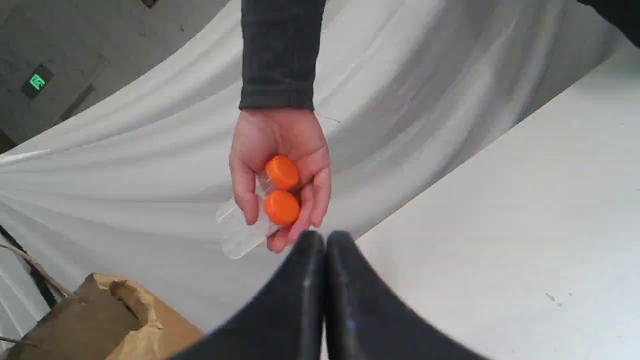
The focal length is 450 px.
<question>quick q: point 589,321 under 50 centimeters from the cam? Reply YES or NO.</question>
<answer>YES</answer>
<question>Say whether point 620,239 sits closer to the lens than point 373,258 does. Reply YES or NO.</question>
<answer>YES</answer>
<question>For point 290,43 and point 399,104, whose distance to the camera is larger?</question>
<answer>point 399,104</answer>
<question>Point 452,94 to point 399,104, how far?</question>
<answer>approximately 14.0 centimeters</answer>
<question>Which has the larger depth value, point 99,63 or point 452,94?</question>
<answer>point 99,63</answer>
<question>Could you tell me how far apart point 290,43 and point 99,63 really are?</question>
<answer>approximately 366.4 centimeters</answer>
